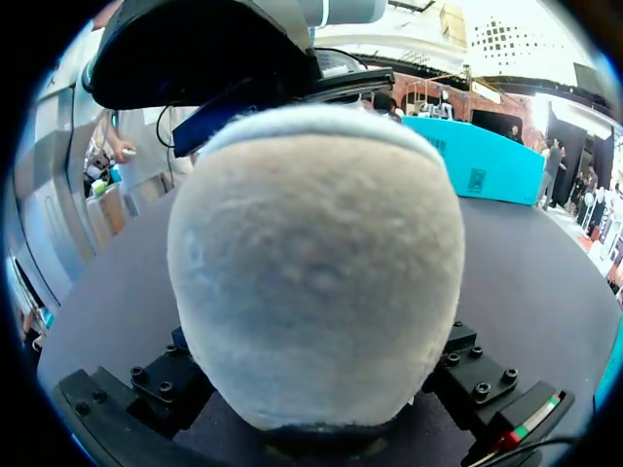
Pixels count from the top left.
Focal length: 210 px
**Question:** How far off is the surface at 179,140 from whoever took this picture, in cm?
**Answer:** about 8.9 centimetres

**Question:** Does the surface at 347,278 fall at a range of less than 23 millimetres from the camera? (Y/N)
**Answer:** N

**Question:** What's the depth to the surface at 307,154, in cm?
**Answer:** about 4.1 centimetres

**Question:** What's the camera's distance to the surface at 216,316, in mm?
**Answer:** about 41 millimetres

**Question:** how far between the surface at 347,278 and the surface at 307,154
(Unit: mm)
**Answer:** about 27 millimetres

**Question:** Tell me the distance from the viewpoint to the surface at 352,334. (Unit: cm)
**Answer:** about 4.1 centimetres

